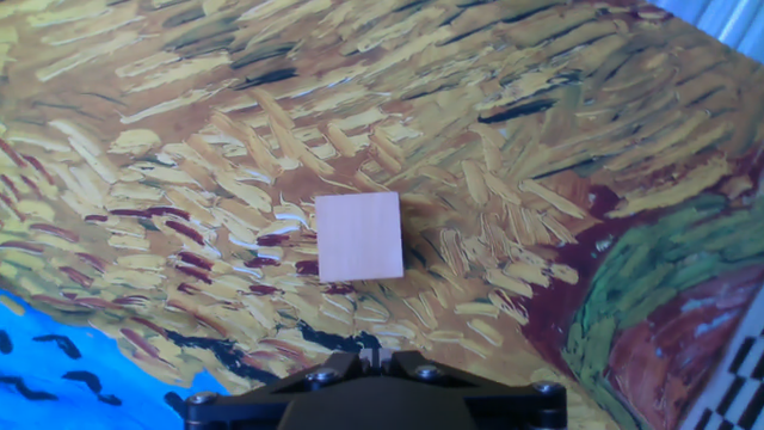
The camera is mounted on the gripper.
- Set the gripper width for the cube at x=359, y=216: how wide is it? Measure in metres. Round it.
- Approx. 0.06 m
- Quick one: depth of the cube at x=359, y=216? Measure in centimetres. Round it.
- Approx. 37 cm
